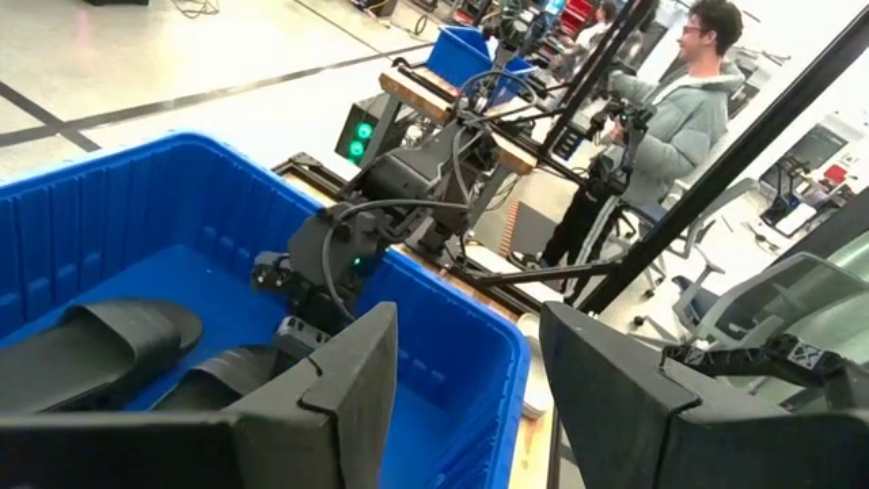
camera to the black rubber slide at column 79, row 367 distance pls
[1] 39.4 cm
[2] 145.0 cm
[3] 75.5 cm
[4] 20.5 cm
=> 1
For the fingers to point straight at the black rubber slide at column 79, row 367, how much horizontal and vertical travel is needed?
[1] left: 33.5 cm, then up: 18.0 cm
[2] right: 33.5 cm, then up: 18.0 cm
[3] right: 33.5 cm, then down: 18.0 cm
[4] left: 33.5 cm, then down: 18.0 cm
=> 4
